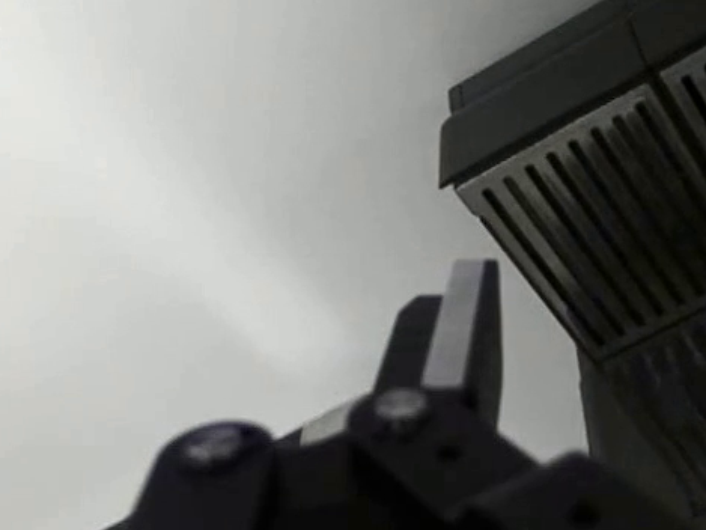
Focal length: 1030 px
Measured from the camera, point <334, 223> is 408 mm away.
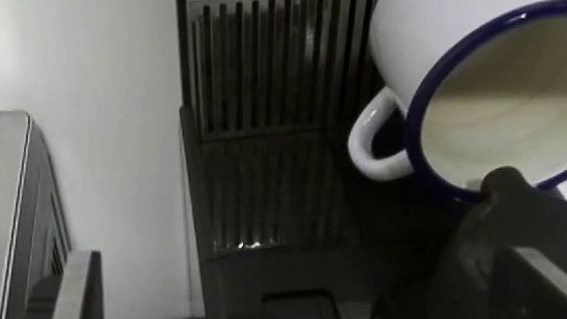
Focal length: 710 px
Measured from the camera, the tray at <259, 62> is 353 mm away.
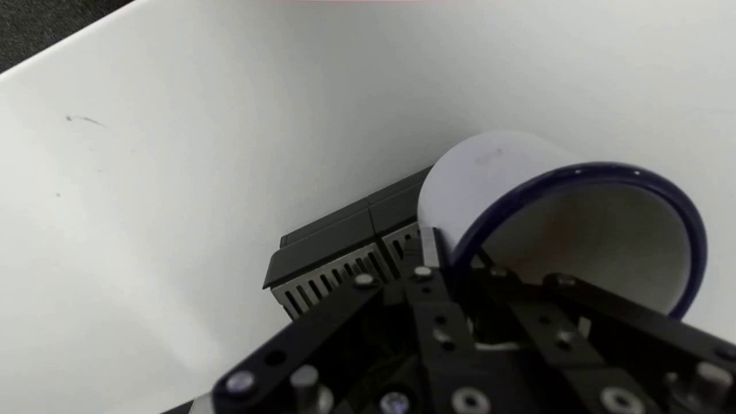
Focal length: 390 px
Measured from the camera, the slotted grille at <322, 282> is 224 mm away.
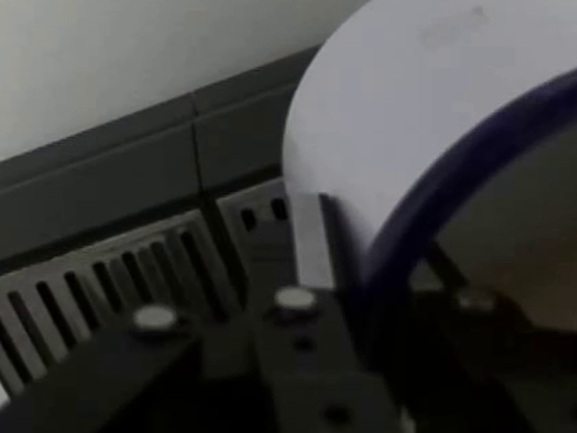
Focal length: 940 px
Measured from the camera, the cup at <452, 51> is 162 mm away.
